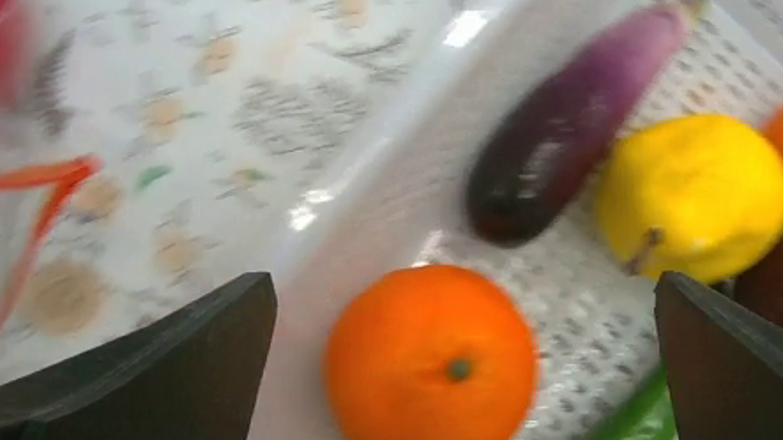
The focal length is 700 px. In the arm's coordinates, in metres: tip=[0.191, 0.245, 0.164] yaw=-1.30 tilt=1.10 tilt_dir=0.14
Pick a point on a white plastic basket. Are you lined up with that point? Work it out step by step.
White plastic basket: at (433, 115)
Spot straight below the gripper: (401, 311)
Offset right in the image ≈ 0.003 m
Offset up in the image ≈ 0.057 m
Image right, in the arm's axes = (cos(yaw), sin(yaw)) = (cos(-1.30), sin(-1.30)) = (0.267, -0.964)
Image up, in the arm's axes = (-sin(yaw), cos(yaw)) = (0.964, 0.267)
Move = offset right × image right + offset up × image up = 0.003 × (0.267, -0.964) + 0.057 × (0.964, 0.267) = (0.056, 0.012) m
New position = tip + move = (0.191, 0.245) + (0.056, 0.012) = (0.247, 0.257) m
Length of the move = √(0.056² + 0.012²) = 0.057 m
Lined up (within 0.02 m)? 0.057 ≥ 0.02, so no
